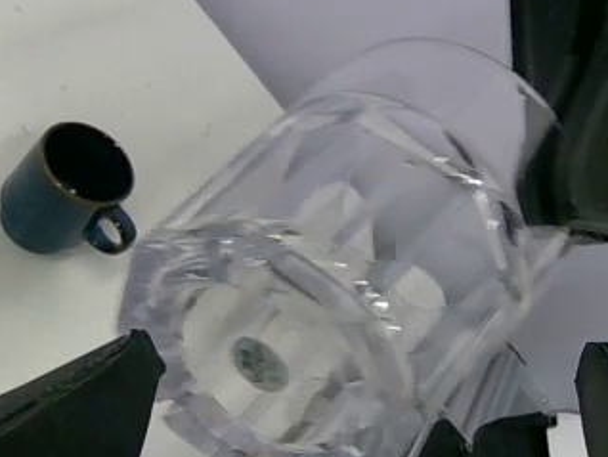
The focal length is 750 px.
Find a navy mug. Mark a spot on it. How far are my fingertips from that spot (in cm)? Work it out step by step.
Where the fingertips would meet: pixel (363, 354), depth ~ 14.9 cm
Navy mug: pixel (62, 197), depth ~ 45.7 cm
Forward = object depth - fingertip depth = 45.7 - 14.9 = 30.8 cm
Right of the fingertips ~ -19.7 cm
Down from the fingertips ~ -5.9 cm
Distance = sqrt(forward**2 + right**2 + down**2) = sqrt(30.8**2 + (-19.7)**2 + (-5.9)**2) = 37.0 cm
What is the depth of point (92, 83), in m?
0.618
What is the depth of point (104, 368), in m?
0.125
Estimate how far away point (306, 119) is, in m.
0.159
